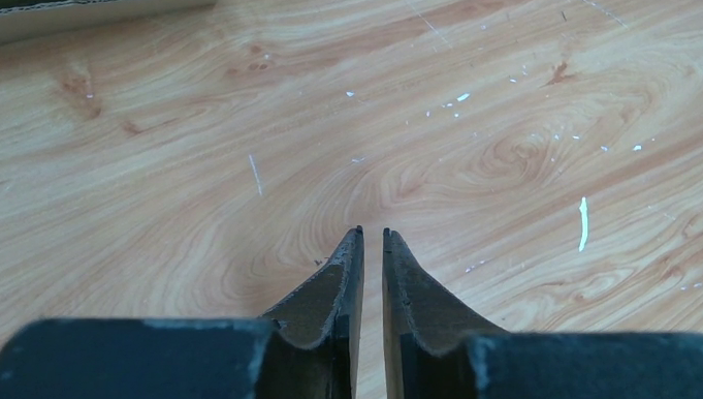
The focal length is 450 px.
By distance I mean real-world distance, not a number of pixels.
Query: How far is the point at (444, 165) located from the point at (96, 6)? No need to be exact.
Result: About 7 inches
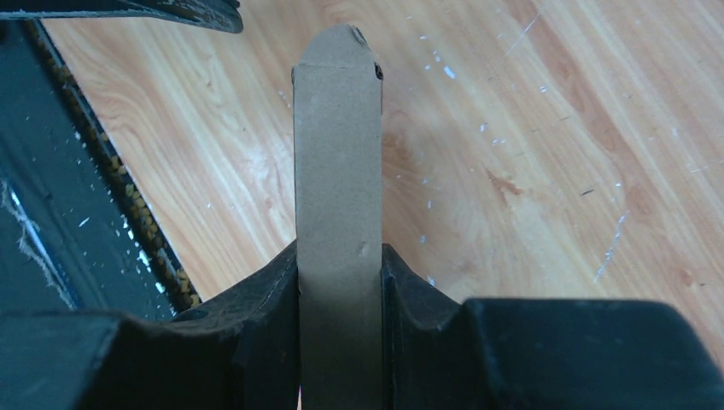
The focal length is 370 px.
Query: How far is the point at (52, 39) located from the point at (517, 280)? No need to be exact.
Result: About 14 inches
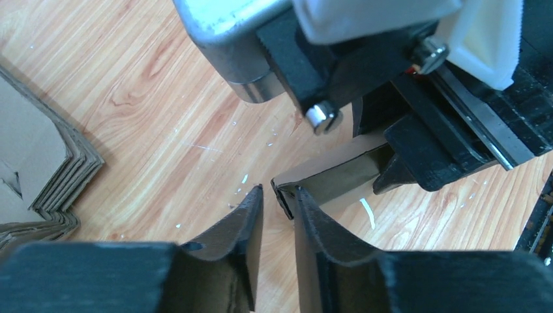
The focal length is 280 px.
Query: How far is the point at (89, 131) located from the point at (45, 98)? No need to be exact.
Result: About 3 inches
